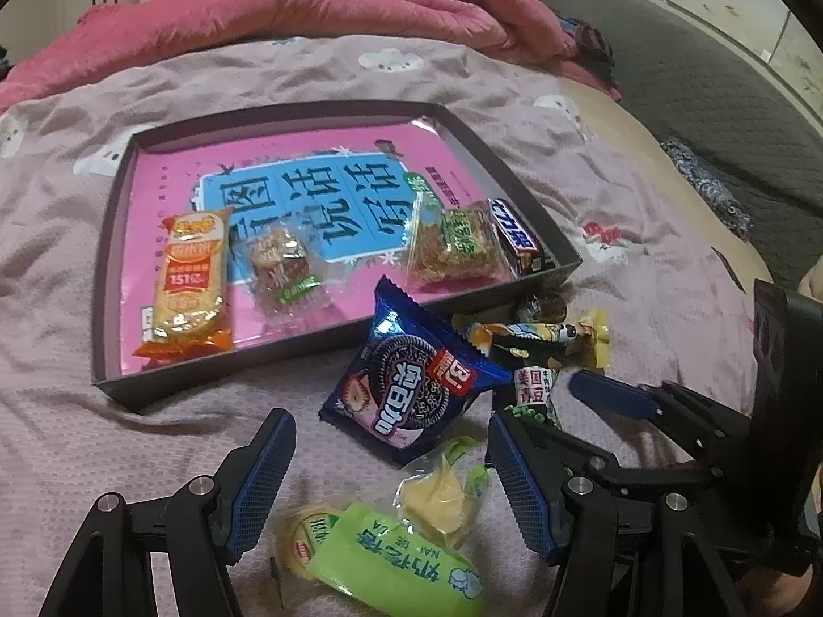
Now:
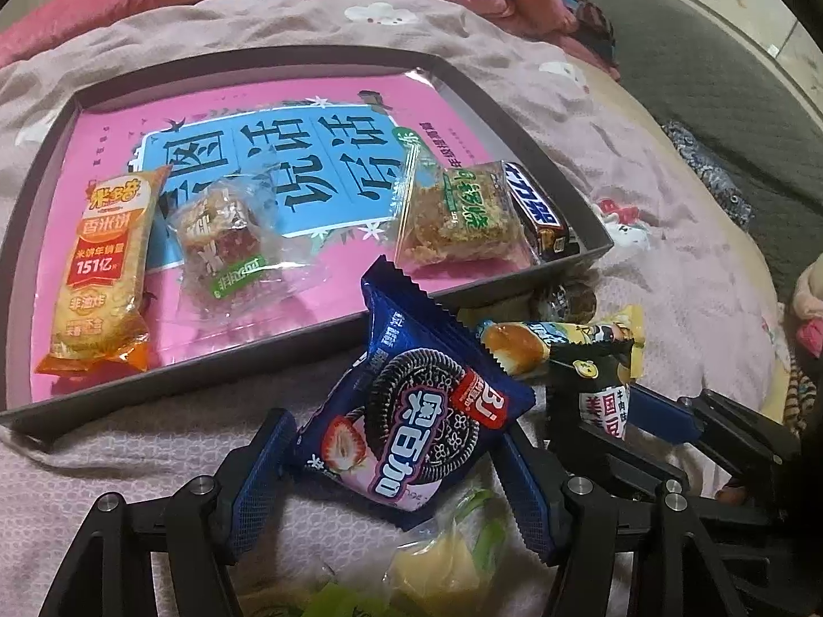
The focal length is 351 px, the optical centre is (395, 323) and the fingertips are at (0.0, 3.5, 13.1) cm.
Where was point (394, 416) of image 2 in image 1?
[388, 378]
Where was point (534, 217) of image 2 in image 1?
[515, 243]
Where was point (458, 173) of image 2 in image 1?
[452, 212]
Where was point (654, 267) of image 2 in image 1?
[628, 279]
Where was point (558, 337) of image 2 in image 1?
[530, 333]
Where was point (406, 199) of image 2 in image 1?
[414, 234]
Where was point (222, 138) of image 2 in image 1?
[268, 183]
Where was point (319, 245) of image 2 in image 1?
[350, 269]
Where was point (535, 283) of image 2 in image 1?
[514, 294]
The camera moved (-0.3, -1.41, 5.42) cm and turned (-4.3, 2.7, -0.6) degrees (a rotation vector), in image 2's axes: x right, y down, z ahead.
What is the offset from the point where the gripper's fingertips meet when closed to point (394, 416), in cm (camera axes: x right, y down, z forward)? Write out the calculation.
In image 1: (388, 378)
Lens distortion: small
Without the rotation = (388, 378) rotated by (4.3, -2.7, 0.6) degrees = (371, 351)
Disparity in y = 351 − 416 = -65 px
Pixels from centre = 351 − 323 = 28 px
Depth = (focal length × move down − pixels from centre × move ahead) / disparity = (351 × (-1.41) − 28 × 5.42) / (-65) = (-494.91 − 151.76) / (-65) = -646.67 / (-65) = 9.9 cm
Right of the camera = (x − centre x) × depth / focal length = (394 − 395) × 9.9 / 351 = 0.0 cm
Down from the camera = (y − centre y) × depth / focal length = (416 − 323) × 9.9 / 351 = 2.6 cm
From the fingertips = (right, down, depth) − fingertips = (0.0, 2.6, 9.9) − (0.0, 3.5, 13.1) = (0.0, -0.9, -3.2) cm
Between the fingers? maybe
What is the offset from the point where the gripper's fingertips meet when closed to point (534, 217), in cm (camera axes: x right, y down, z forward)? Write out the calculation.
In image 1: (515, 243)
Lens distortion: too large to triangulate
Depth ≈ 17.5 cm
Right of the camera ≈ 7.6 cm
Down from the camera ≈ -5.8 cm
From the fingertips = (right, down, depth) − fingertips = (7.6, -5.8, 17.5) − (0.0, 3.5, 13.1) = (7.6, -9.3, 4.4) cm
Between the fingers? no
